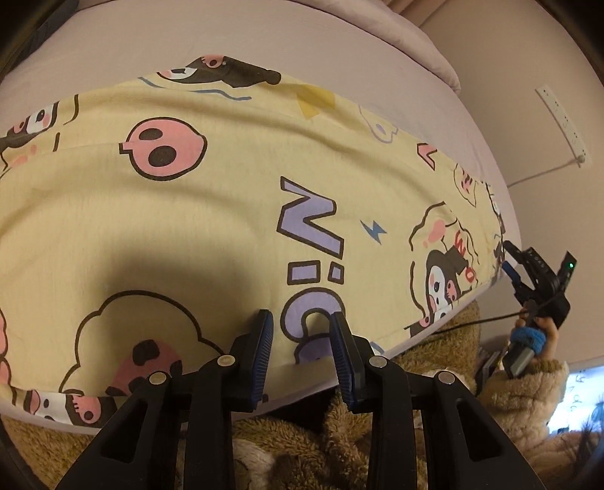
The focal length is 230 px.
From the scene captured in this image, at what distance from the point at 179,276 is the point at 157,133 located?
0.281 ft

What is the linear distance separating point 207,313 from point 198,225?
4.2 centimetres

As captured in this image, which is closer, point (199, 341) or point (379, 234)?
point (199, 341)

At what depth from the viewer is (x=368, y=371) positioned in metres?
0.072

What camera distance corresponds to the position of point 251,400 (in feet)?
0.209

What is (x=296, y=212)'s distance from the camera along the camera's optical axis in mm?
131

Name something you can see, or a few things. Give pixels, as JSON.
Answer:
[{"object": "white power strip", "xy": [563, 124]}]

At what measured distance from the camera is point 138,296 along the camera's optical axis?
0.085 metres

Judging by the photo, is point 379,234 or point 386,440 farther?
point 379,234

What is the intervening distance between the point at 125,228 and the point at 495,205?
21.38 inches

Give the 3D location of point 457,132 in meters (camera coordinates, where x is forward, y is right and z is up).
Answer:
(0.350, 0.322, 0.261)

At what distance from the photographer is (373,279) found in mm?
145

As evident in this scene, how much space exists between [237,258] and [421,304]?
14.0cm

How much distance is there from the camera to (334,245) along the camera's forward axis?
0.137 m

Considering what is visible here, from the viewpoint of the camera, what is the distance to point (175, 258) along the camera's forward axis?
0.096 m

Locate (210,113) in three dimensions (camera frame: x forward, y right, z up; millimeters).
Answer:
(120, -58, 93)

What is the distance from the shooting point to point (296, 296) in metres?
0.119

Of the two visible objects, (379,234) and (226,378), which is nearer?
(226,378)
